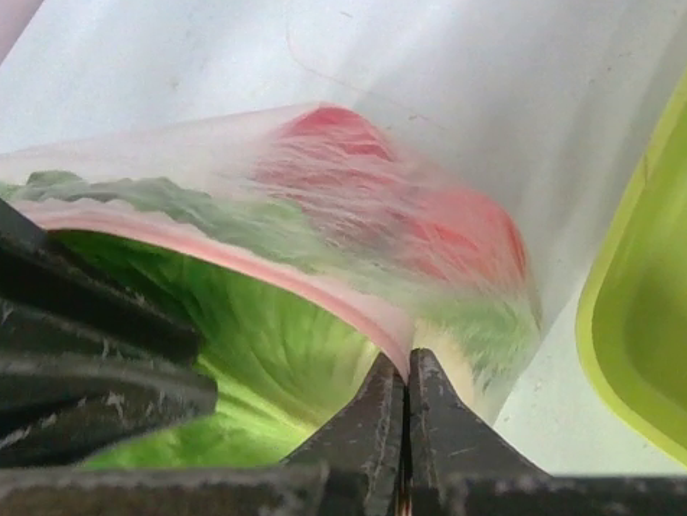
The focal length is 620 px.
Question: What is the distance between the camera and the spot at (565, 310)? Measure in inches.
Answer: About 15.6 inches

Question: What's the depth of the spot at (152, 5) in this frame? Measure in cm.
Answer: About 56.1 centimetres

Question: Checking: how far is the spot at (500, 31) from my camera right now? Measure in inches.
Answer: About 17.9 inches

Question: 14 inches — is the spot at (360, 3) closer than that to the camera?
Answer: No

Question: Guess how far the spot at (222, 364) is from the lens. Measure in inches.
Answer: About 7.5 inches

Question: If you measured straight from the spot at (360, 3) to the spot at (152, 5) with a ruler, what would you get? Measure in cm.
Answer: About 18.8 centimetres

